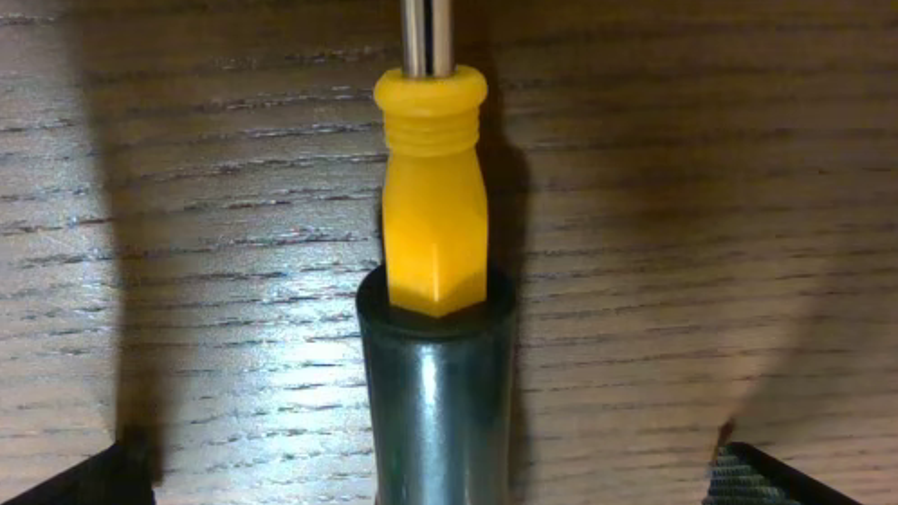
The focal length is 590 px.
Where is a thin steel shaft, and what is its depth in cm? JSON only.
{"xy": [426, 11], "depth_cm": 5.3}
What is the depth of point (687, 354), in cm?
8.5
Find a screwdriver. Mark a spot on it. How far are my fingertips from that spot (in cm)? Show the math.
Where the fingertips would meet: at (422, 492), depth ~ 9.5 cm
Screwdriver: at (435, 298), depth ~ 6.3 cm
Forward = object depth - fingertip depth = 6.3 - 9.5 = -3.2 cm
Right of the fingertips ~ 0.1 cm
Down from the fingertips ~ -3.3 cm
Total distance = sqrt(forward**2 + right**2 + down**2) = sqrt((-3.2)**2 + 0.1**2 + (-3.3)**2) = 4.6 cm
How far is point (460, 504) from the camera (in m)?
0.074
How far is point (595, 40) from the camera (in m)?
0.060
